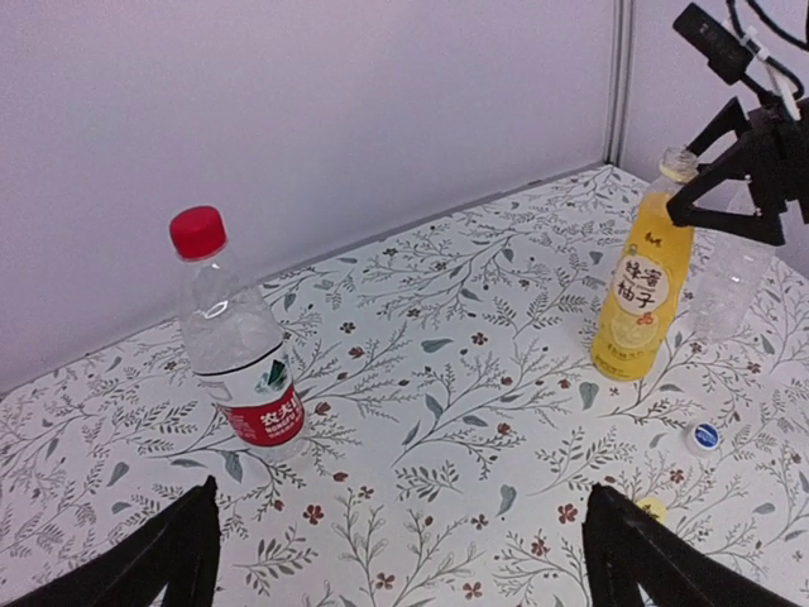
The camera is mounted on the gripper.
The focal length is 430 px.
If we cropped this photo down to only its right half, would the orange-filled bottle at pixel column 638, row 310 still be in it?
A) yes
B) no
A)
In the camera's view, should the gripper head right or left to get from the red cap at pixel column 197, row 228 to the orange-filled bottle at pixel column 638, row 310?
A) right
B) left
A)
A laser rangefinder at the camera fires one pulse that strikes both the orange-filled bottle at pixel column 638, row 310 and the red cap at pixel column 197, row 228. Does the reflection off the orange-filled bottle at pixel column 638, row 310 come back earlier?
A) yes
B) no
B)
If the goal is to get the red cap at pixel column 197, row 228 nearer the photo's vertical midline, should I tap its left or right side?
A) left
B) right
A)
